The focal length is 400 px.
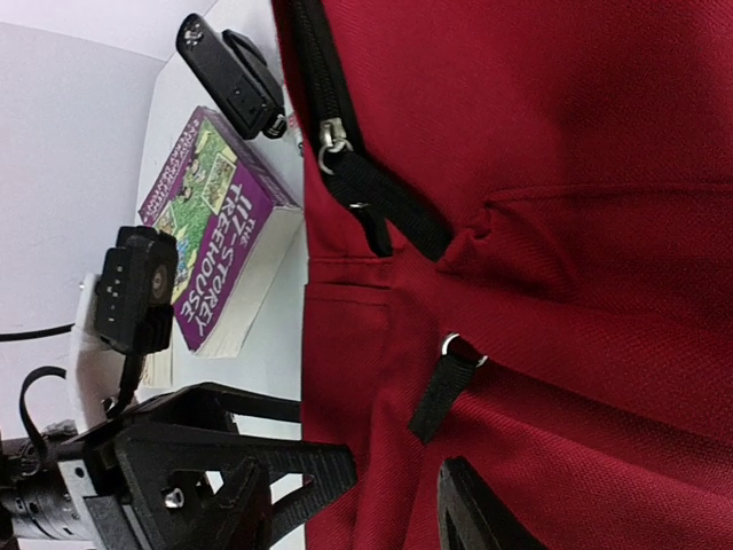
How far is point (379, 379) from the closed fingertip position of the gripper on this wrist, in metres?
0.05

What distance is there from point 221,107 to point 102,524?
260mm

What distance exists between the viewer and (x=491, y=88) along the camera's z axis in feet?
0.31

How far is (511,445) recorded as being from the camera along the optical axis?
0.10 metres

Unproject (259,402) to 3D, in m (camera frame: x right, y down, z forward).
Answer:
(-0.049, 0.063, 0.185)

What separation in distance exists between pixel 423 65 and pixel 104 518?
7.13 inches

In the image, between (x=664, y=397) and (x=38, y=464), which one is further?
(x=38, y=464)

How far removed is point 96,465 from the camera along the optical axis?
0.11 m

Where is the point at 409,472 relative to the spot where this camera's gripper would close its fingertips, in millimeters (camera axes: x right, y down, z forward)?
(16, 19, 35)

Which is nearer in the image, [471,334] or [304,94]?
[471,334]

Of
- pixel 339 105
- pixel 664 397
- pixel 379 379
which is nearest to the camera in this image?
pixel 664 397

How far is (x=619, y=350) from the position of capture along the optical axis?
70 mm

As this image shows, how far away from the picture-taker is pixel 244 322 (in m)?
0.27

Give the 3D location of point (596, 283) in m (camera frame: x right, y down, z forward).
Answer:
(0.060, 0.002, 0.088)

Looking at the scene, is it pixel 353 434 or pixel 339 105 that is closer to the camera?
pixel 339 105

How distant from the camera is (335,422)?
15.3cm

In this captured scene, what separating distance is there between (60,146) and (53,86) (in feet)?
0.35

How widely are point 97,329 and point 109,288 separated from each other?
1.8 centimetres

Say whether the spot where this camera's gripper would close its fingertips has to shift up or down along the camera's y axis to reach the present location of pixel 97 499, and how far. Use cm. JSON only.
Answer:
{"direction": "down", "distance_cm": 2.7}

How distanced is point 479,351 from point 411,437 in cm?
5.4

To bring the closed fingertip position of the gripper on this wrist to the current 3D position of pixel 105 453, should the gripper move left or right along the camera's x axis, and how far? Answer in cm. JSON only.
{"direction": "left", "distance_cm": 9.5}

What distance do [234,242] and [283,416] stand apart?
12.2 cm

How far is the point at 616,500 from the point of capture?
7.1cm

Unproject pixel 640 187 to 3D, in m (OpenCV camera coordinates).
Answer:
(0.069, -0.022, 0.078)

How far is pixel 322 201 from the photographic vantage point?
0.503ft

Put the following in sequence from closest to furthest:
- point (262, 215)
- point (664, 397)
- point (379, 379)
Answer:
1. point (664, 397)
2. point (379, 379)
3. point (262, 215)

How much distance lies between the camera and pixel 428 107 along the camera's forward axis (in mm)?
108
